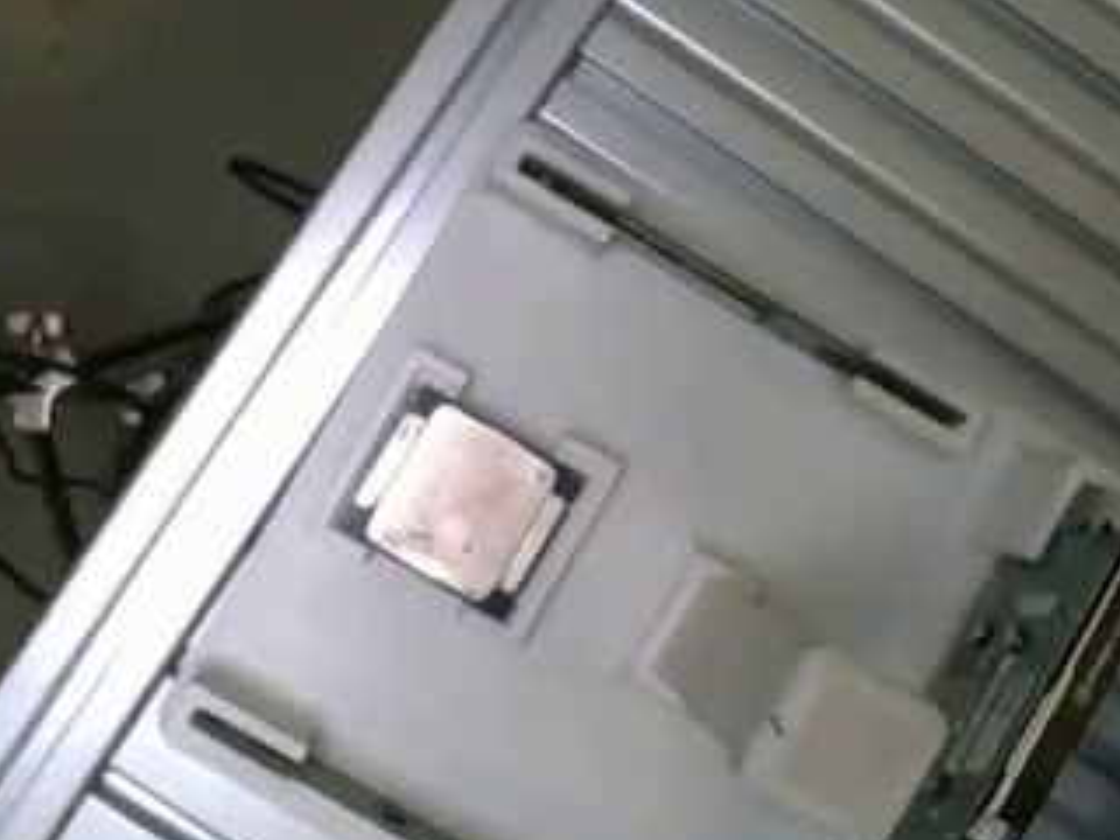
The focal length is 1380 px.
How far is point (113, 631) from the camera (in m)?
0.385
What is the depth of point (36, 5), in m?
1.252
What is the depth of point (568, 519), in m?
0.371
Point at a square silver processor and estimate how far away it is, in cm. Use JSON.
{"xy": [467, 502], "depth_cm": 36.6}
